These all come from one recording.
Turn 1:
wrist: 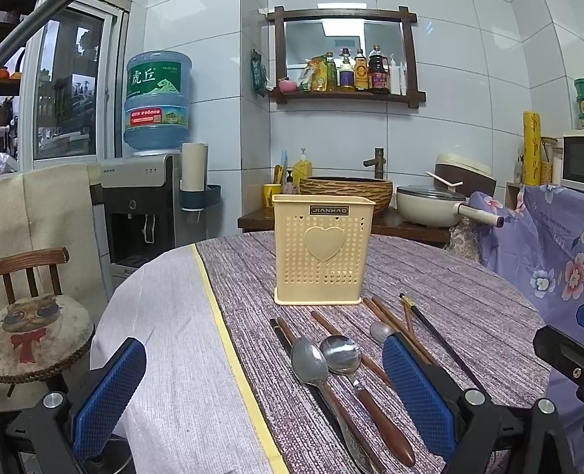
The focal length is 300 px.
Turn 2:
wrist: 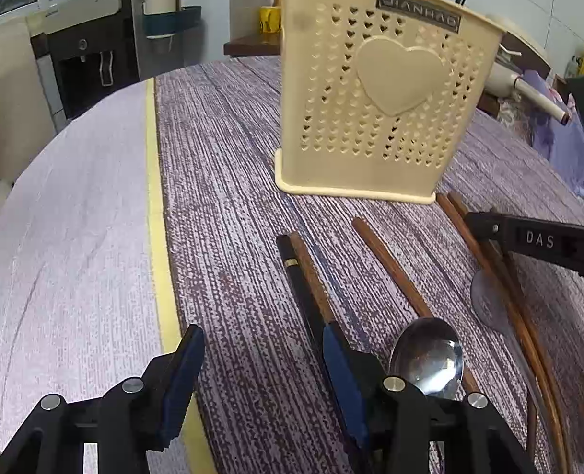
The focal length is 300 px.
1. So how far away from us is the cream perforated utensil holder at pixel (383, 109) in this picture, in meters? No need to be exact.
0.16
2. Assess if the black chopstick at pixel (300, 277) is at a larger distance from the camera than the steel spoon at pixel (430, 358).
Yes
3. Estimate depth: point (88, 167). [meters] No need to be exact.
0.22
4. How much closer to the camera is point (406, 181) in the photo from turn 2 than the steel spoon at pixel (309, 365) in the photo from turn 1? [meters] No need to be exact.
0.05
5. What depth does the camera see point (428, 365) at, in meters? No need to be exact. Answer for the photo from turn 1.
0.08
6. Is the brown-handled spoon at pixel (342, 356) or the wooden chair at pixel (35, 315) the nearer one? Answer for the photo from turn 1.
brown-handled spoon
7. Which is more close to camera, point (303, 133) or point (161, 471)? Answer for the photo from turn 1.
point (161, 471)
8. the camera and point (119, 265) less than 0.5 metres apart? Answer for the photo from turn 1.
No
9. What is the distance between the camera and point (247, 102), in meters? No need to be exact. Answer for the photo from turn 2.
0.32
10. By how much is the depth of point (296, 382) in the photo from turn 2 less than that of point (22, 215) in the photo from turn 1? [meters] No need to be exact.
0.48
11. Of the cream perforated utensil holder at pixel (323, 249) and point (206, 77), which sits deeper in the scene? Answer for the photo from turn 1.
point (206, 77)
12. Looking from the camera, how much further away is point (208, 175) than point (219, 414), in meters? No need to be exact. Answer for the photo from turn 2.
0.11
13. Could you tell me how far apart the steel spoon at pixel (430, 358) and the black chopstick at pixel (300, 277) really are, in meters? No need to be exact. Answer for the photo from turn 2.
0.08
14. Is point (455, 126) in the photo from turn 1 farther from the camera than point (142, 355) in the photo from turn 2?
Yes
